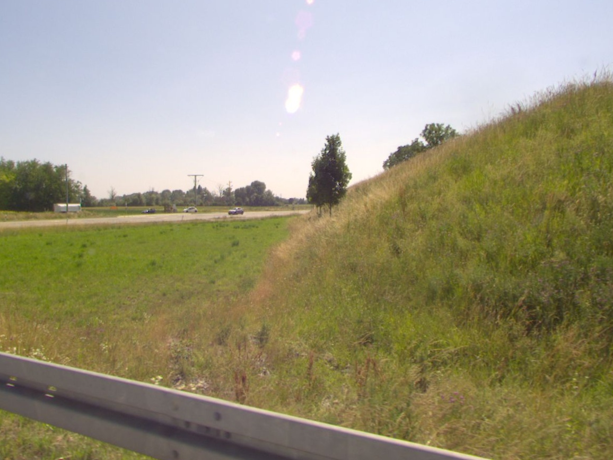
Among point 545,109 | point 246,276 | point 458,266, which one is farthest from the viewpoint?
point 246,276

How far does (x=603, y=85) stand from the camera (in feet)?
52.2

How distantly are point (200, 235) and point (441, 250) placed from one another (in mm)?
44981

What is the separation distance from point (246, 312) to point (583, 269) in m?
9.87

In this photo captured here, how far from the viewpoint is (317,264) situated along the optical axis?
1815 cm

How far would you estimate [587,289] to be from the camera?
30.3 feet

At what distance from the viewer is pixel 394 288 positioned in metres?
12.7

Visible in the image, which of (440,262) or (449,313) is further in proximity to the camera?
(440,262)

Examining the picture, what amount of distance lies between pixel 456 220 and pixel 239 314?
7199 millimetres

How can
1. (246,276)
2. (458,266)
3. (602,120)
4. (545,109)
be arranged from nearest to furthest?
(458,266) → (602,120) → (545,109) → (246,276)

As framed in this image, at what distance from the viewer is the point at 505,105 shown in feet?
63.4

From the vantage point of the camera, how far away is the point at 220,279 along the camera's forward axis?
2520 cm

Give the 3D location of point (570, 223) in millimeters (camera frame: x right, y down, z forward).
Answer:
(4989, -137, 10497)

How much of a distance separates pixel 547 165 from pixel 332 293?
244 inches

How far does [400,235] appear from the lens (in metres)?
15.1

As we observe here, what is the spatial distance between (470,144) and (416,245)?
7.05 metres

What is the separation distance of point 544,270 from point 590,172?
323cm

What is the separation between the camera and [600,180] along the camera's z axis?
1146 centimetres

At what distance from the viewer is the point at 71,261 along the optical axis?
3098cm

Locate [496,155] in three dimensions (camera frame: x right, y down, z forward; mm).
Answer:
(5693, -2193, 16422)

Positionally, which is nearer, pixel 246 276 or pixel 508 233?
pixel 508 233

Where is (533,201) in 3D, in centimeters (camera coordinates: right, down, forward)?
(503, -62, 1223)

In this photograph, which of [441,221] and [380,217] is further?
[380,217]
